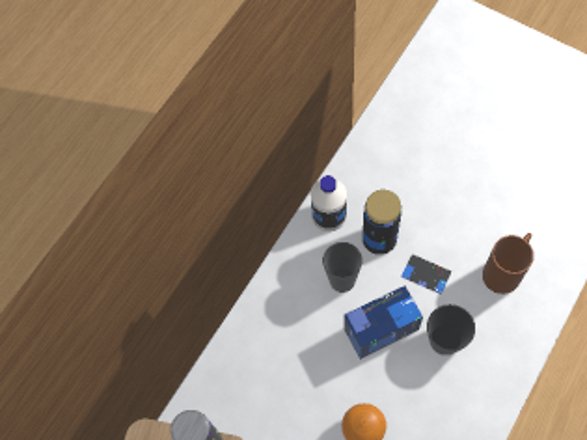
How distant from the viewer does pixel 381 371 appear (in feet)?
4.561

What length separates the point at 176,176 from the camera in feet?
5.139

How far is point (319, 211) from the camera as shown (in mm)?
1453

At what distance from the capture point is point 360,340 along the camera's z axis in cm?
133.6

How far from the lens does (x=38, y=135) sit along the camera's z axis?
2.728 metres

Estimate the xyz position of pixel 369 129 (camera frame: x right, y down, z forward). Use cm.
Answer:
(16.3, -18.7, 161.9)

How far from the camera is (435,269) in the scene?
1473 millimetres

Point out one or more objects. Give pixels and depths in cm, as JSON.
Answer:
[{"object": "mug", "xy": [509, 258], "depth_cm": 146.0}, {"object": "card", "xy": [425, 275], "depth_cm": 146.9}, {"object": "bottle", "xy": [328, 204], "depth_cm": 143.0}, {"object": "can", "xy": [196, 435], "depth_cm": 102.7}]

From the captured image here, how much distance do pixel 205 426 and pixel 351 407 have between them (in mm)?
369

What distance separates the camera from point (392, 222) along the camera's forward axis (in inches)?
54.08

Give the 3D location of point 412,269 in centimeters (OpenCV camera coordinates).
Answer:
(23.4, 9.6, 147.6)

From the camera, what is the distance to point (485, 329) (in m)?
1.414

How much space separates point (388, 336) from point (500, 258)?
11.67 inches
